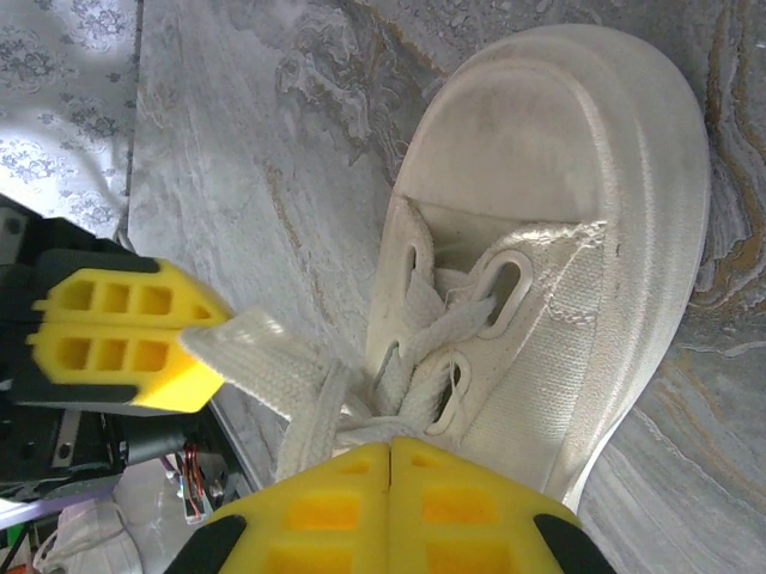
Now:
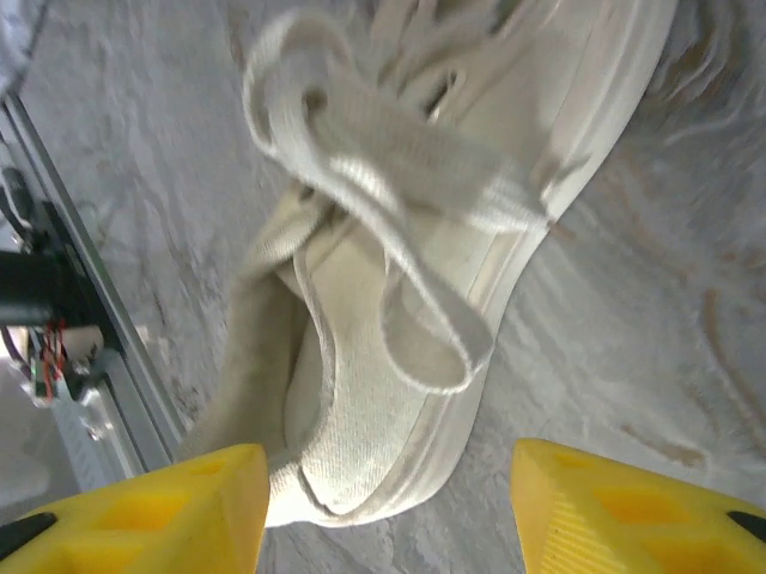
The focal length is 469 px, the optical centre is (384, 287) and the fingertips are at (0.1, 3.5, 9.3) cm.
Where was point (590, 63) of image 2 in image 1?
[606, 337]
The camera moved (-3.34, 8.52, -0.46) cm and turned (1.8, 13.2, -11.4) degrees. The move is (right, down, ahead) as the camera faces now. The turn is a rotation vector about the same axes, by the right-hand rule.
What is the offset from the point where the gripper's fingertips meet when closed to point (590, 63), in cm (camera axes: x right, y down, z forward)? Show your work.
Same point in image 1: (606, 337)
Lens distortion: small
Without the rotation = (606, 337) rotated by (-1.8, -13.2, 11.4) degrees = (472, 377)
Disparity in y = 377 − 63 = 314 px
Pixels from centre = 377 − 287 = 90 px
Depth = (focal length × move down − pixels from centre × move ahead) / disparity = (469 × 8.52 − 90 × (-0.46)) / 314 = (3995.88 − (-41.4)) / 314 = 4037.28 / 314 = 12.9 cm
Right of the camera = (x − centre x) × depth / focal length = (590 − 384) × 12.9 / 469 = 5.7 cm
Down from the camera = (y − centre y) × depth / focal length = (63 − 287) × 12.9 / 469 = -6.2 cm
From the fingertips = (right, down, depth) − fingertips = (5.7, -6.2, 12.9) − (0.1, 3.5, 9.3) = (5.6, -9.7, 3.6) cm
Between the fingers? no
